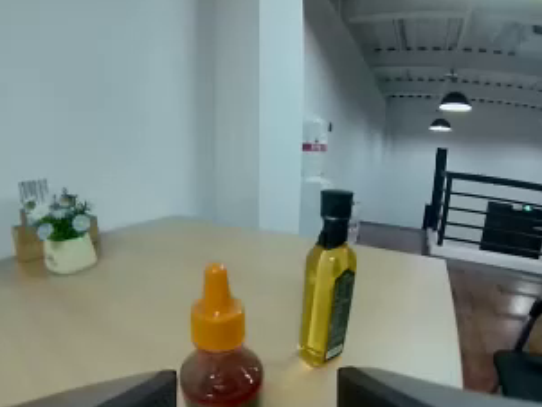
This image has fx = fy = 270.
The oil bottle near (326,281) is approximately 2.0 inches in width.
The distance of the oil bottle near (326,281) from the sauce bottle near (224,382) is about 6.4 inches.
The oil bottle near (326,281) appears at a camera distance of 10.6 inches.
The camera is separated from the sauce bottle near (224,382) by 5.7 inches.
